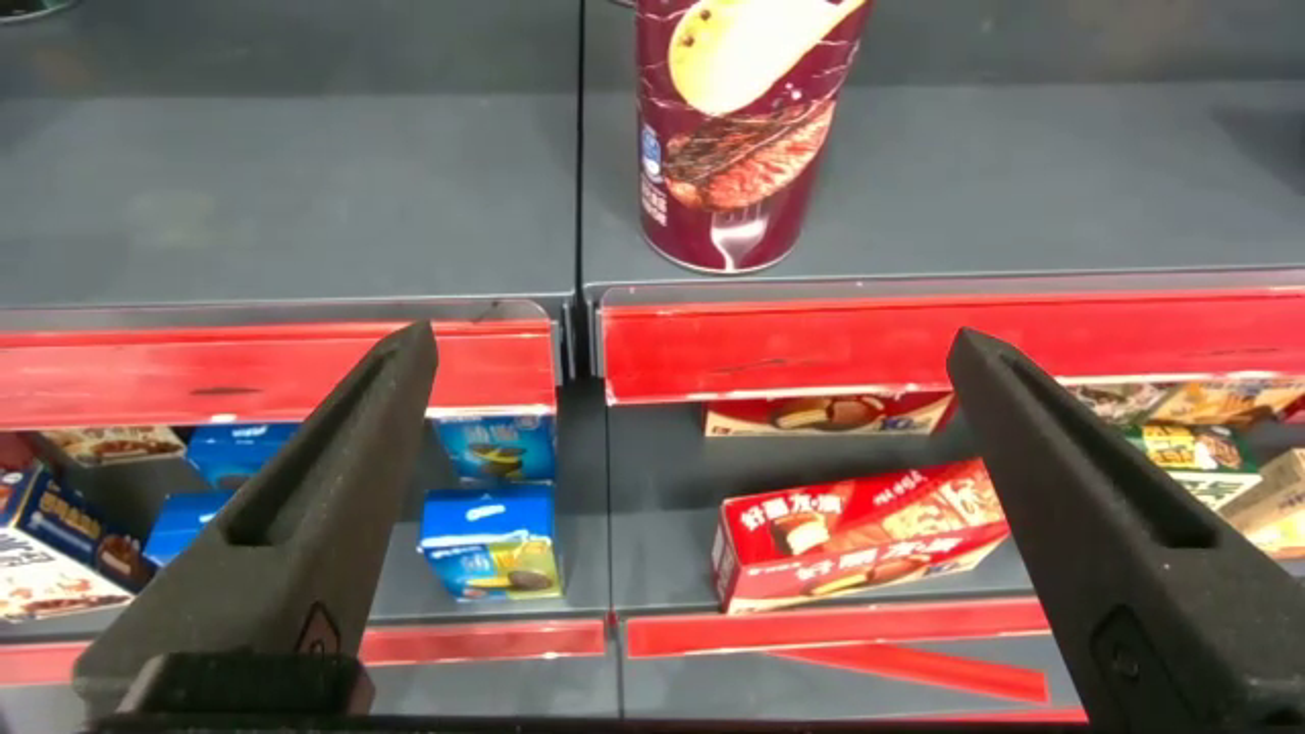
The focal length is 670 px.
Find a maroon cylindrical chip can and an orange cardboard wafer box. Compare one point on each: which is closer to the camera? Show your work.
Maroon cylindrical chip can: at (745, 60), depth: about 20.4 cm
Orange cardboard wafer box: at (818, 541), depth: about 53.9 cm
Comparison: 20.4 < 53.9
Closer: maroon cylindrical chip can
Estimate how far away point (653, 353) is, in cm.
27.7
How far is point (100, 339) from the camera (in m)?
0.24
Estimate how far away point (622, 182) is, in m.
0.30
